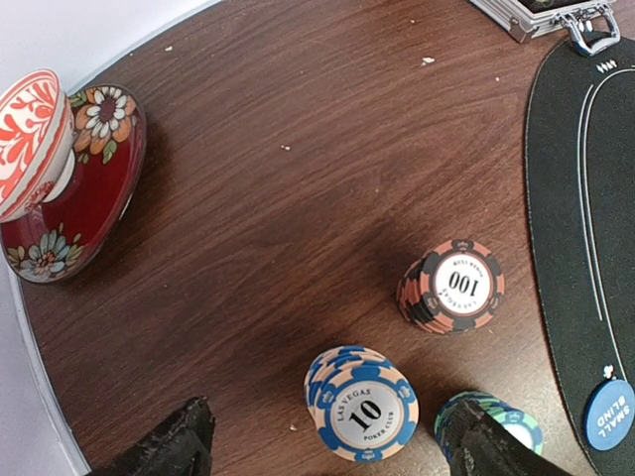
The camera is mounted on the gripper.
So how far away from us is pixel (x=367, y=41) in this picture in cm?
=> 22.1 cm
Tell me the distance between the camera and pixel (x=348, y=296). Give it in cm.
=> 17.7 cm
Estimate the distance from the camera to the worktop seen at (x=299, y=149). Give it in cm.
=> 20.0 cm
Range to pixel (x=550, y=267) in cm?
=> 17.2 cm
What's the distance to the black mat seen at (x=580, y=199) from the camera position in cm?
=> 18.2 cm
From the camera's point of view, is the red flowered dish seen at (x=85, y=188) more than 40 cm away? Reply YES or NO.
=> NO
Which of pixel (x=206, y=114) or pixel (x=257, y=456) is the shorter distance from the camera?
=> pixel (x=257, y=456)
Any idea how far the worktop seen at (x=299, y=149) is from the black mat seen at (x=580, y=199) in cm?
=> 19.4 cm
